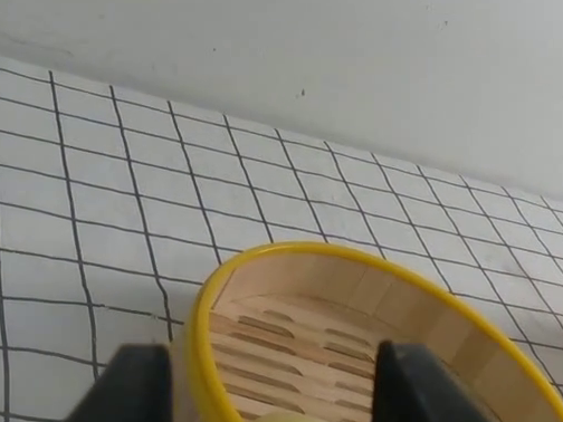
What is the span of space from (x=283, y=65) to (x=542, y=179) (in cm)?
27.6

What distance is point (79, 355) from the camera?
465 mm

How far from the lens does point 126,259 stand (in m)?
0.53

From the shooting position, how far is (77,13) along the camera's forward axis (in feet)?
2.23

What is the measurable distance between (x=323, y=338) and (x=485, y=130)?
0.38 meters

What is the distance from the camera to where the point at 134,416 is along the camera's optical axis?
0.10 metres

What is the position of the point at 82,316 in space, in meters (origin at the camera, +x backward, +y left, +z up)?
(-0.485, 0.096, -0.051)

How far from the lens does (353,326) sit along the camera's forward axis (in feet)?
1.75

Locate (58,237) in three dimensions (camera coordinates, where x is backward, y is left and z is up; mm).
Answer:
(-520, 116, -14)

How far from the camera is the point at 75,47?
0.69 metres

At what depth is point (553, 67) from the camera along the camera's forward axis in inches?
32.15

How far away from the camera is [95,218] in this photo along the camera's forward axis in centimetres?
54.7

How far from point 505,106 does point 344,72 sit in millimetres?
150

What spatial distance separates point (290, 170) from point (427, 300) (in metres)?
0.18

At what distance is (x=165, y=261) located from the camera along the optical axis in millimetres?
548

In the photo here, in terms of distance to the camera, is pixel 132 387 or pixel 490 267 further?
pixel 490 267

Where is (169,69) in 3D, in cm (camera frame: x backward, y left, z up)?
(-72.8, 8.2, 10.3)

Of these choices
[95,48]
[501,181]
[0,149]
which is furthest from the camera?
[501,181]

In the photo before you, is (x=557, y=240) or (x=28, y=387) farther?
(x=557, y=240)

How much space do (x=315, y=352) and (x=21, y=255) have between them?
153 mm

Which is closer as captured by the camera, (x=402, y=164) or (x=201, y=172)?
(x=201, y=172)

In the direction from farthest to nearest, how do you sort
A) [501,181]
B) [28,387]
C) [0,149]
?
[501,181] > [0,149] > [28,387]

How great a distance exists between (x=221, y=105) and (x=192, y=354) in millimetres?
346
